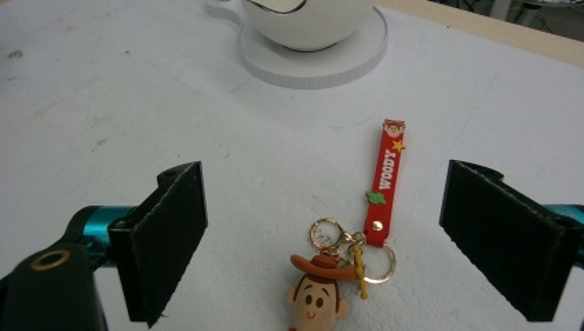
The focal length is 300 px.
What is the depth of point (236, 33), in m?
0.364
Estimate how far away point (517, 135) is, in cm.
24.3
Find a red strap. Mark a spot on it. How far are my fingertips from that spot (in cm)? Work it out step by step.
Where the fingertips would meet: pixel (315, 182), depth ≈ 11.2 cm
Red strap: pixel (380, 196), depth ≈ 21.6 cm
Ahead = object depth − fingertip depth = 21.6 − 11.2 = 10.4 cm
Right of the fingertips ≈ 5.6 cm
Down from the fingertips ≈ 1.6 cm
Total distance = √(ahead² + right² + down²) = √(10.4² + 5.6² + 1.6²) = 11.9 cm
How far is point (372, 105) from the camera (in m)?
0.276
